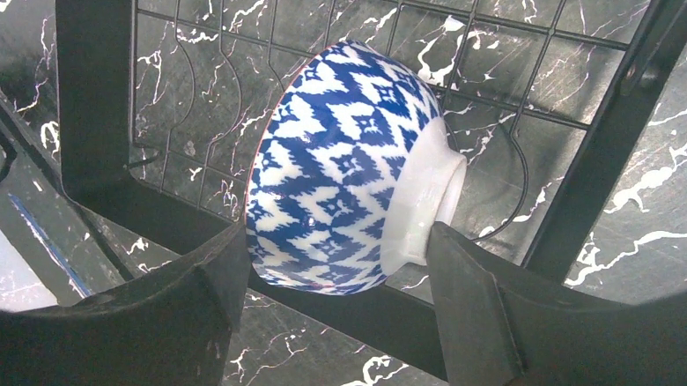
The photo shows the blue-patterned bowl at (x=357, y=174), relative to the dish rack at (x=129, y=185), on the right.
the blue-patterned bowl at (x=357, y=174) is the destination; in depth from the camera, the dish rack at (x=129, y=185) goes closer
